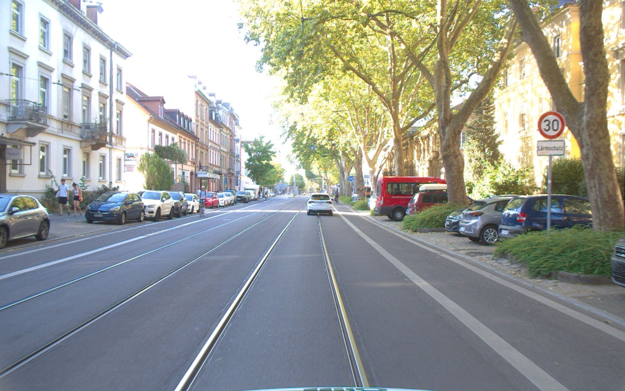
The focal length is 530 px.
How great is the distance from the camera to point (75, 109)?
3418 cm

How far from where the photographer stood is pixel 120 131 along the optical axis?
139ft

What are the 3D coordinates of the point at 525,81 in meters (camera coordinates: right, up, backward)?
(16.27, 8.25, -41.05)

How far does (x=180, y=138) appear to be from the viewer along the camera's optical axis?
6362 cm

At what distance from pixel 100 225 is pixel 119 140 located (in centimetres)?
2010

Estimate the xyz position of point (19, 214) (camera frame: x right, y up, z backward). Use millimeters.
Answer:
(-8859, -618, -15602)

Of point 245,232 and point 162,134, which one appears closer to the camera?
point 245,232

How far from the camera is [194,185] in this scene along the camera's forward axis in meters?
71.9

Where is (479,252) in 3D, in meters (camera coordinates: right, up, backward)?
(4.49, -1.57, -14.58)

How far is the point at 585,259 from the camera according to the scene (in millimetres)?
9888

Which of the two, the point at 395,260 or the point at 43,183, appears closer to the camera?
the point at 395,260

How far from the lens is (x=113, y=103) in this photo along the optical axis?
40641mm

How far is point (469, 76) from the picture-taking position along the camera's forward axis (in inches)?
1385

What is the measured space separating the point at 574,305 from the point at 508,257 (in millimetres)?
4379

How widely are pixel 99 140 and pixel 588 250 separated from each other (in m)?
32.8

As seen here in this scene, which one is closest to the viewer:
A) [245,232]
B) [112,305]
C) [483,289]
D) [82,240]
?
[112,305]

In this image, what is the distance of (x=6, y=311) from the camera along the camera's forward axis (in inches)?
272

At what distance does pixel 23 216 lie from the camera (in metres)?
15.8

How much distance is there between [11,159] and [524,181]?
31138 mm

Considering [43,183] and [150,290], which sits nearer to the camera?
[150,290]

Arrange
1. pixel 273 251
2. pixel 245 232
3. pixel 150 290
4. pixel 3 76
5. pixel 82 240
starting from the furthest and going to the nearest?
1. pixel 3 76
2. pixel 245 232
3. pixel 82 240
4. pixel 273 251
5. pixel 150 290

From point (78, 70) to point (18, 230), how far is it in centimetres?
2196

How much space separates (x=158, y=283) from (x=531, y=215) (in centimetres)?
974
